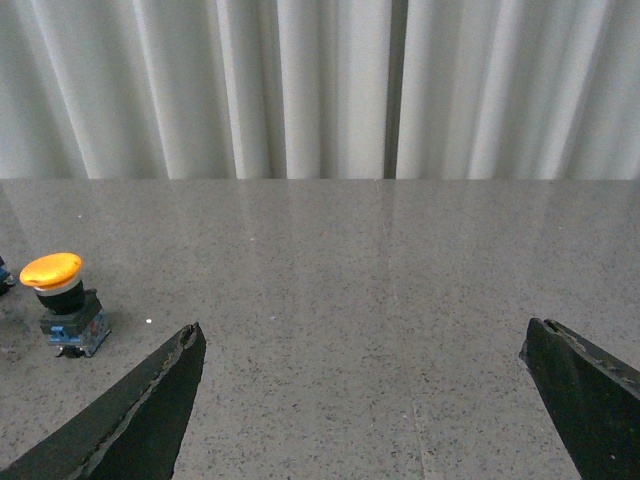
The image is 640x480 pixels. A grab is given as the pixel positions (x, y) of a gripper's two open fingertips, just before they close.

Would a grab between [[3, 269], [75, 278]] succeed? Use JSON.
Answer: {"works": false, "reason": "finger_hits_object"}

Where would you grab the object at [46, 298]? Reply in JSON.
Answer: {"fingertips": [[17, 299], [110, 301]]}

